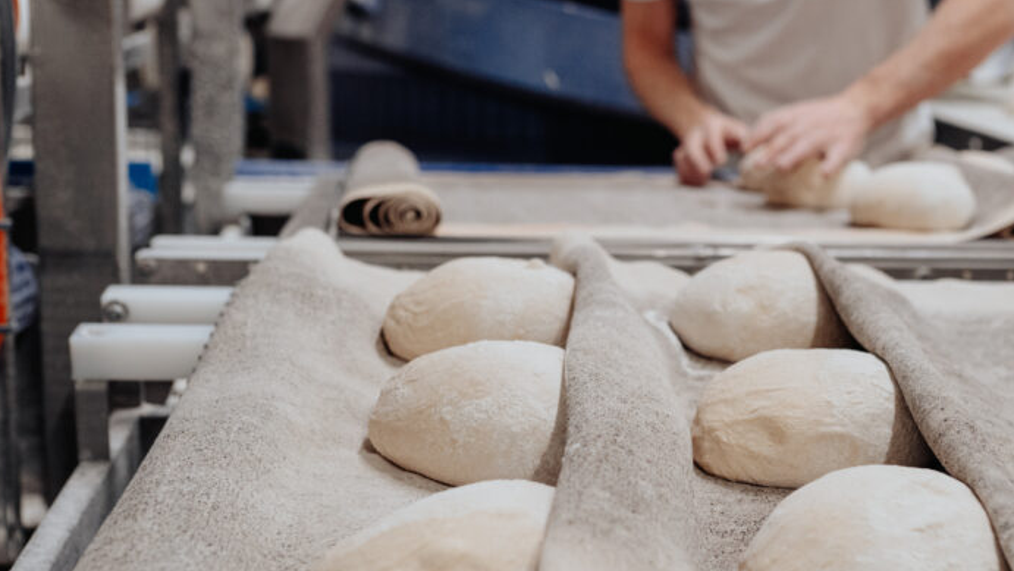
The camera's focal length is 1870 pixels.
Query: Edge to edge, how wide is the rolled up cloth near (x=386, y=194)? (in m)
Result: 0.10m
Query: Which sits further from the lens, the rolled up cloth near (x=386, y=194) or the white roller near (x=135, y=351)?
Result: the rolled up cloth
